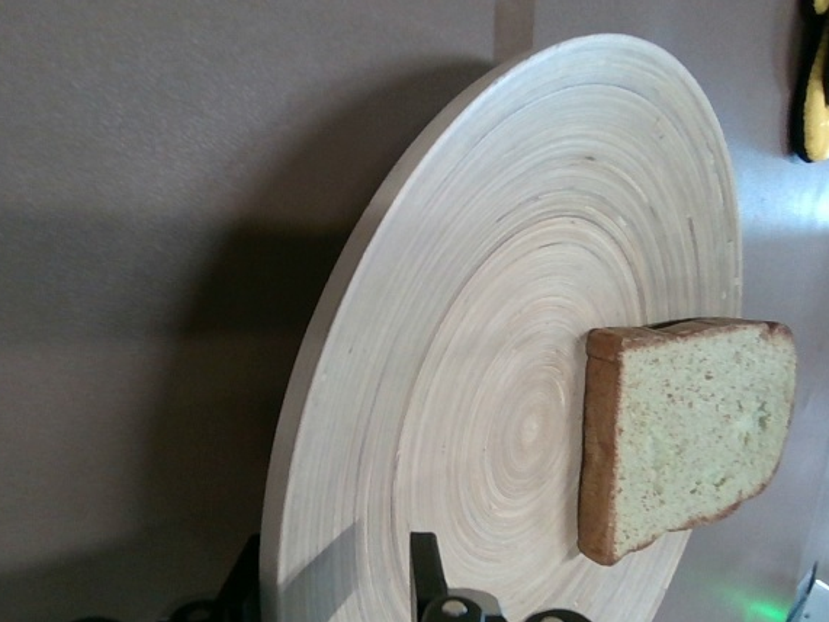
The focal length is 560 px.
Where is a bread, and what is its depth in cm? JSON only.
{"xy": [687, 407], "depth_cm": 27.5}
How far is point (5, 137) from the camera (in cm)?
11.3
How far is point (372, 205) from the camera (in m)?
0.13
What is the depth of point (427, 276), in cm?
15.8
